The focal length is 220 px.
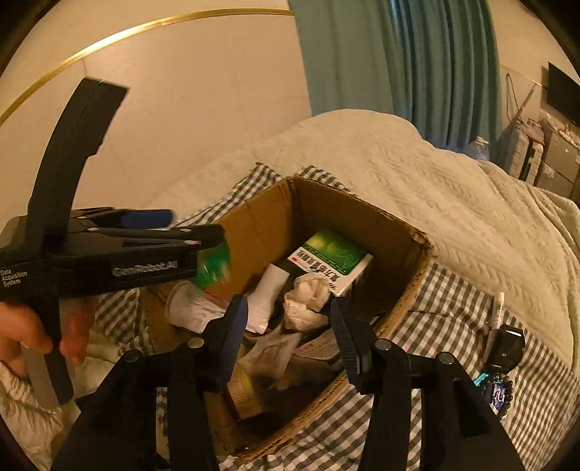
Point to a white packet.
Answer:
(268, 351)

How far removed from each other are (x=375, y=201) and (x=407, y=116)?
2.029 meters

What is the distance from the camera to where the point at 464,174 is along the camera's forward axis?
17.71 inches

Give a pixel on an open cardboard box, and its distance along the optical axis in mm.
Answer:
[398,232], 226 mm

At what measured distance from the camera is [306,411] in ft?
0.409

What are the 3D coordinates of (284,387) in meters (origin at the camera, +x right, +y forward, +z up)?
(-0.006, 0.218, -0.166)

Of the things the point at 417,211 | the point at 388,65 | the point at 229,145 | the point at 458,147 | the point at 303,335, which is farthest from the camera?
the point at 458,147

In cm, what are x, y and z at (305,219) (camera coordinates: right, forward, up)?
(2.6, 35.5, 3.7)

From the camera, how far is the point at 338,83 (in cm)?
93.5

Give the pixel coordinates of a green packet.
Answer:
[214, 268]

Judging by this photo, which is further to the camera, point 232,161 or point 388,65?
point 388,65

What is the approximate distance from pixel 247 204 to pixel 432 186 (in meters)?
0.430

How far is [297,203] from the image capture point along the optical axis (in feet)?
1.121

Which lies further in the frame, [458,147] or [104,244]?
[458,147]

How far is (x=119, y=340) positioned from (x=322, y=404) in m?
0.352

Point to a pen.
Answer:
(498, 308)

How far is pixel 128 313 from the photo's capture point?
0.299m

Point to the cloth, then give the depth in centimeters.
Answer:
(452, 300), 27.3 centimeters

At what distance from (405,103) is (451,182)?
5.906ft

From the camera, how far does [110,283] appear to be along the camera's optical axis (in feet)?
0.253

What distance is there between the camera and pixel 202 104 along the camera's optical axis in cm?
49.4

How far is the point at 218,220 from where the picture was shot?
0.279 meters
